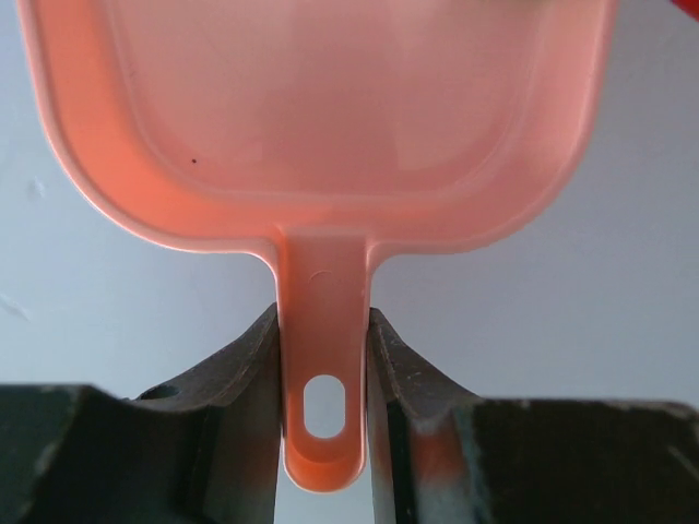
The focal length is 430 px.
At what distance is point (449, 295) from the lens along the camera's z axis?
20.4cm

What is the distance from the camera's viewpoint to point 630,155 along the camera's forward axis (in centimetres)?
20.4

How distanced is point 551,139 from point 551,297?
114 millimetres

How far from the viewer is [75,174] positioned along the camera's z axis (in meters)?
0.106

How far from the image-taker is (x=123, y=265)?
18.1cm

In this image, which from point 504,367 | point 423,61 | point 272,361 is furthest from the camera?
point 504,367

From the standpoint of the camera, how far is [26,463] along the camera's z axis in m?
0.032

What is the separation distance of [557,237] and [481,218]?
0.108m

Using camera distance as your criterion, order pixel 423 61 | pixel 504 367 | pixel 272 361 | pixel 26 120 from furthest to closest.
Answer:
pixel 504 367, pixel 26 120, pixel 423 61, pixel 272 361

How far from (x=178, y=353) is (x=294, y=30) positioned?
0.460ft

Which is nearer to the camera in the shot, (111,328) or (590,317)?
(111,328)

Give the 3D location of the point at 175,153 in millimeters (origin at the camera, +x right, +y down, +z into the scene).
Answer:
(-54, -35, 132)

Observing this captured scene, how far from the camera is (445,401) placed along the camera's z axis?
0.233ft

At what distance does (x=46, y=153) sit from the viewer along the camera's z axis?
17.0 centimetres

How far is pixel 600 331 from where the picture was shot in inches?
8.53

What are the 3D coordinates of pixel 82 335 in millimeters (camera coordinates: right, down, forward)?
(-116, 31, 185)

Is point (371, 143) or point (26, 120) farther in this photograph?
point (26, 120)

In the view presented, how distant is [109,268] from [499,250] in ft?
0.578

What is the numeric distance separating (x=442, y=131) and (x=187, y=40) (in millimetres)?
81

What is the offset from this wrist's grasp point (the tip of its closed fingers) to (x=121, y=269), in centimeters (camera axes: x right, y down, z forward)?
(-9.1, -1.6, 3.2)

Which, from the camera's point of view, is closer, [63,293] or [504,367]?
[63,293]

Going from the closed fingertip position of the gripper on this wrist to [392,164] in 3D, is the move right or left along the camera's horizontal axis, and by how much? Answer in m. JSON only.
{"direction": "right", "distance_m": 0.020}

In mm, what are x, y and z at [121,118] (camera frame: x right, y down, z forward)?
(-66, -43, 124)

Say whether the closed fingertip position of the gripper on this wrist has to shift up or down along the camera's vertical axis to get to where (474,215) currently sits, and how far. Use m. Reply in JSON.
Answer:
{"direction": "up", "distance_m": 0.032}

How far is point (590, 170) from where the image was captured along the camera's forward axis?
0.667ft

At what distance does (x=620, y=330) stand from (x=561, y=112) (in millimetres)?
151

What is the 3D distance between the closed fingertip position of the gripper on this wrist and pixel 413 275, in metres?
0.064
